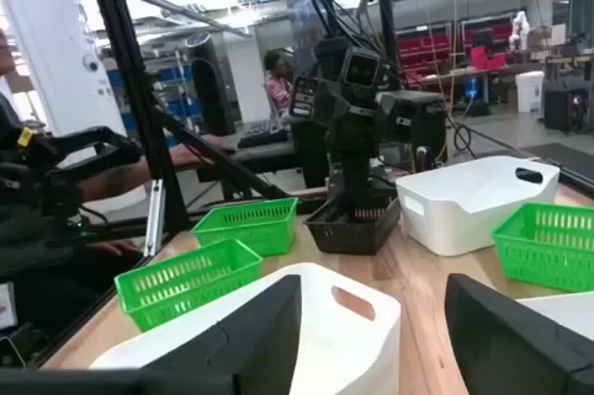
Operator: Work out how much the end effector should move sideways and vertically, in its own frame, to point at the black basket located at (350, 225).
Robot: 8 millimeters to the right, 143 millimeters down.
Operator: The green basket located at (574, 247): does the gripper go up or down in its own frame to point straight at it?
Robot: Down.
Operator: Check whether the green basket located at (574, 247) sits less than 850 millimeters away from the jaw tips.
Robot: Yes.
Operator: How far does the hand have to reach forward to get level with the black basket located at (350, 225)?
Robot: 425 millimeters.
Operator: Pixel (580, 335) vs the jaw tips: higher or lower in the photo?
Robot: Lower.
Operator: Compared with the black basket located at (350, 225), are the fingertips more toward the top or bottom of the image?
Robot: Bottom.
